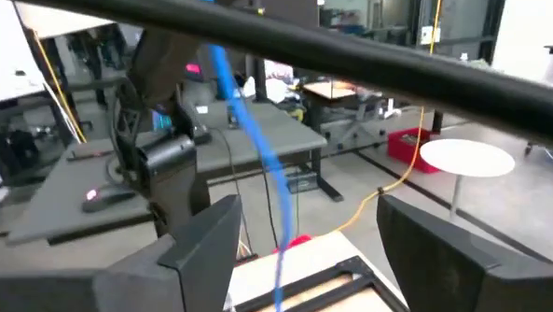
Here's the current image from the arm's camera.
The estimated distance from the surface at (36, 56) to the surface at (36, 66) is 0.3 feet.
The estimated depth of the surface at (2, 174) from the camera is 8.4 feet.
Measured from the camera, the surface at (36, 66) is 7.7 feet away.
